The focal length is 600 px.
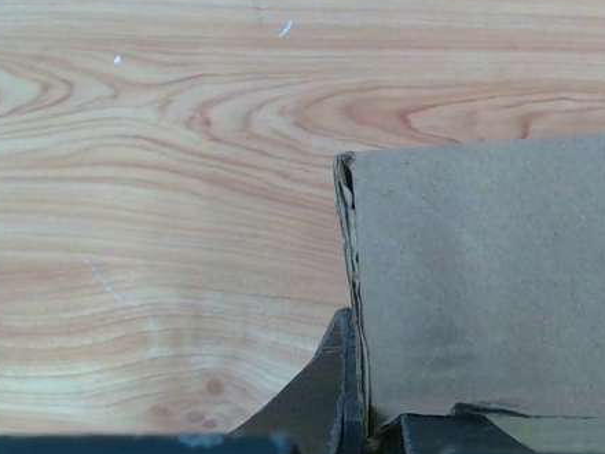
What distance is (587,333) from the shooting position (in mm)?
84

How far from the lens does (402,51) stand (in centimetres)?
21.1

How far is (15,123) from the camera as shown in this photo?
236mm

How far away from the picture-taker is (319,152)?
0.679 ft

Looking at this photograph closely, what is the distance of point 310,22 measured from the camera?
0.222 metres

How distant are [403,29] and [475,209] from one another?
0.449 feet

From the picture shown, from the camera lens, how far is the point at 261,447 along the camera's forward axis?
3.3 cm

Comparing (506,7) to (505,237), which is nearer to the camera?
(505,237)

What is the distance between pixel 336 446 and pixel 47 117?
201 mm

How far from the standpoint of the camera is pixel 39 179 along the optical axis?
0.744 ft

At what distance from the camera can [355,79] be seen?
0.212 m

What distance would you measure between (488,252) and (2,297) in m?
0.182

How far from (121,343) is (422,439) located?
15.1 cm

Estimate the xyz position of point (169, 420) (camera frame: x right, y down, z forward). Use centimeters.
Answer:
(-4.1, 6.1, 19.2)

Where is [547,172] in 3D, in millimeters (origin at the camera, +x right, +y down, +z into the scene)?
(41, -9, 96)

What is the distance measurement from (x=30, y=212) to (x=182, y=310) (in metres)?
0.068

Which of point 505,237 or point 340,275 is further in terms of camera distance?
point 340,275

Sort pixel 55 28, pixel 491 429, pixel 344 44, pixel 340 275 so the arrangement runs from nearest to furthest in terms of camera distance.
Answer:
pixel 491 429, pixel 340 275, pixel 344 44, pixel 55 28

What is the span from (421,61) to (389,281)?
0.446 feet

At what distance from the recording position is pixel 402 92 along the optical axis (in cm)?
20.7

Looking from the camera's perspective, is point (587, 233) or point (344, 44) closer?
point (587, 233)

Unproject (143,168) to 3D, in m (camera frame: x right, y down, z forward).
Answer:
(-0.055, -0.020, 0.219)

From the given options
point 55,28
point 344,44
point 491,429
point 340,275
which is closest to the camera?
point 491,429
